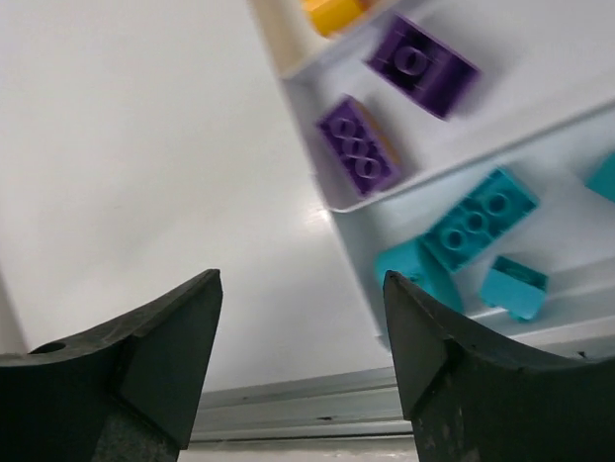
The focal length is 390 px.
So how far is point (330, 191) from point (151, 17)? (in millimeters) No need to be exact. Format: JSON Answer: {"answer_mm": 273}
So how far is point (377, 300) from point (301, 285)? (in millimeters) No need to be exact. Format: JSON Answer: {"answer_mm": 93}
So how far is point (260, 253) from point (451, 194)? (in millimeters) No need to be exact. Format: JSON Answer: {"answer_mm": 179}
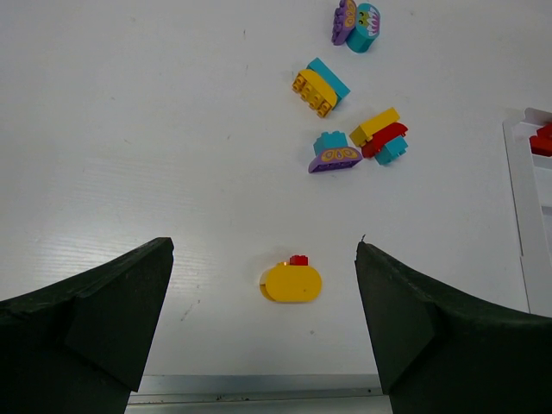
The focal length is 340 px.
So how far is point (479, 122) from point (348, 44)? (in millimeters) No need to be exact. Format: JSON Answer: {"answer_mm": 244}
So how far is point (469, 15) from point (429, 377)? (in millimeters) No need to be exact. Format: JSON Answer: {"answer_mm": 709}
So how far is point (212, 108) from point (486, 389)? (in millimeters) No need to be exact. Format: JSON Answer: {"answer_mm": 411}
